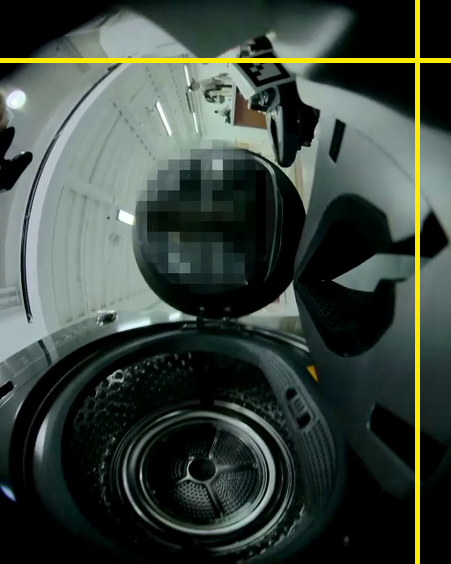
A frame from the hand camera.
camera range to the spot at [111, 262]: 206.3 cm
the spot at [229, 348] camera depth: 29.9 cm
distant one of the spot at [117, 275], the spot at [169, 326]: the spot at [117, 275]
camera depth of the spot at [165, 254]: 30.8 cm
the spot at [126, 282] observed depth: 257.5 cm
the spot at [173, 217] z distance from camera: 30.8 cm
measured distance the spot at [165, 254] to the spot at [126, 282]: 313.7 cm
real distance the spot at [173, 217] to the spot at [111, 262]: 277.9 cm
